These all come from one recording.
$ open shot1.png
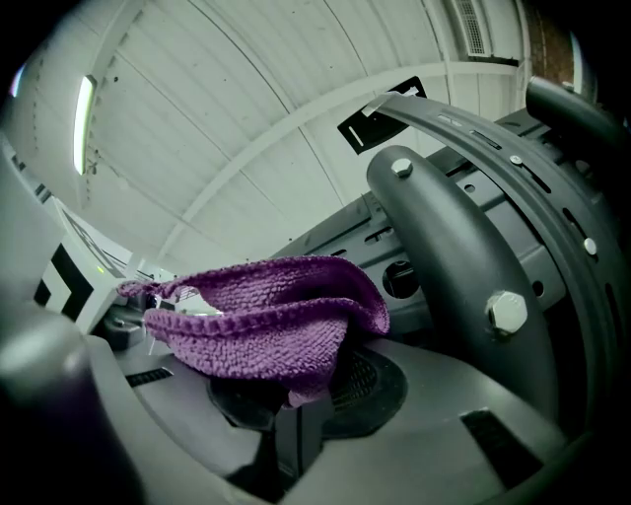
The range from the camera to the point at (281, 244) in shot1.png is 236 centimetres.
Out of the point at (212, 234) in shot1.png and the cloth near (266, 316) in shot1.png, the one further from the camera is the point at (212, 234) in shot1.png.
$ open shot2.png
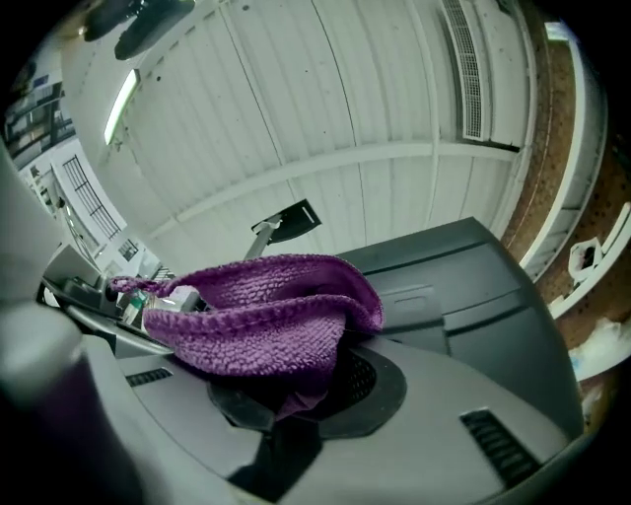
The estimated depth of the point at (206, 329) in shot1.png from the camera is 5 centimetres.
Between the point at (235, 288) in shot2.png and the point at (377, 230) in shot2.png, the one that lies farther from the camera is the point at (377, 230) in shot2.png.
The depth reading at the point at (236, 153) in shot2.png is 127 centimetres.
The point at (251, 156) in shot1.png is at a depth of 110 centimetres.
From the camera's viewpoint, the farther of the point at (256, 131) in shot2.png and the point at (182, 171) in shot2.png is the point at (182, 171) in shot2.png.
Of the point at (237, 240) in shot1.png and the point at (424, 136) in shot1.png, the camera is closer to the point at (424, 136) in shot1.png.
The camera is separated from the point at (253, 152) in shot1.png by 107 centimetres.
